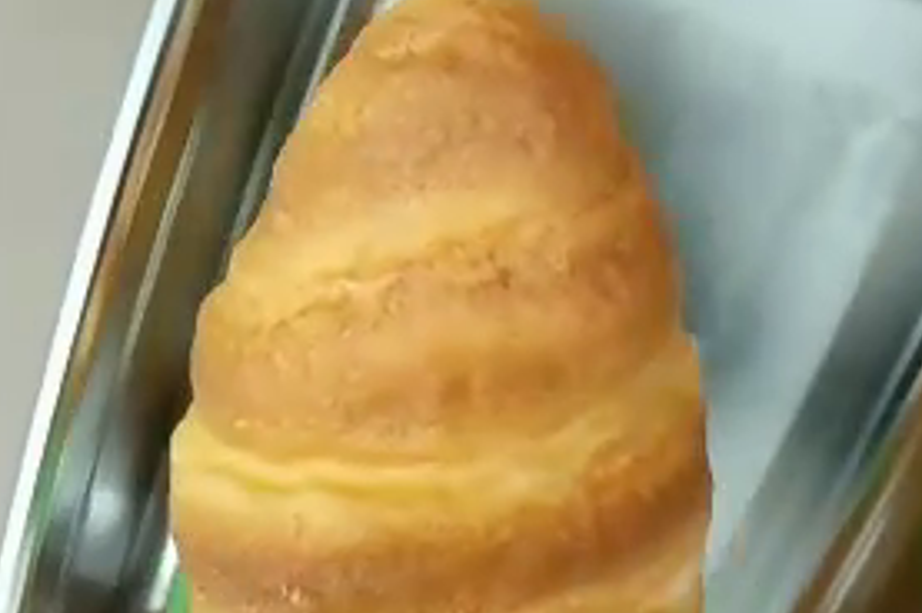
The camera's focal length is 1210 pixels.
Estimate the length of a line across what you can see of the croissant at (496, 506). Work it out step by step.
Actual size ≈ 5.2 cm
Edges: (171, 506), (707, 506)
Size in pixels = 707 - 171 = 536 px
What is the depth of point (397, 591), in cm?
10.3
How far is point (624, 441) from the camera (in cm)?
10.5
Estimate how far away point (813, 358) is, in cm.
18.1
